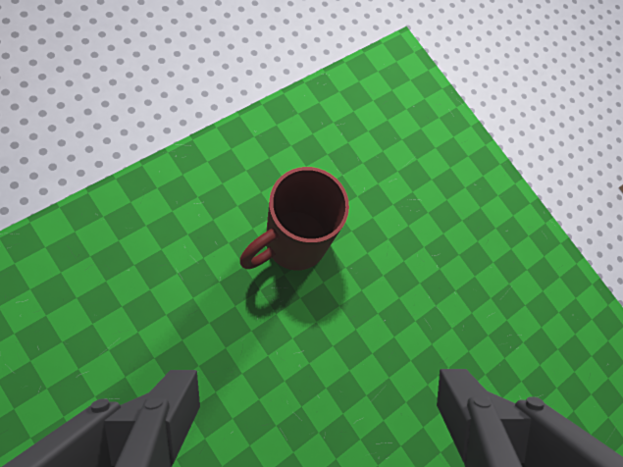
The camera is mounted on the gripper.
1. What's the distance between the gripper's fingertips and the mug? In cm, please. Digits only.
32.1
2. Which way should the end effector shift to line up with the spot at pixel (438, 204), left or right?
right
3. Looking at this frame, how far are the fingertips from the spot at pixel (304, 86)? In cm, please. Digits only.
42.8
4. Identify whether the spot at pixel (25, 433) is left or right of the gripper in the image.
left
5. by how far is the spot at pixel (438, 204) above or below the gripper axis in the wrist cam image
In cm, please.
up 1.6
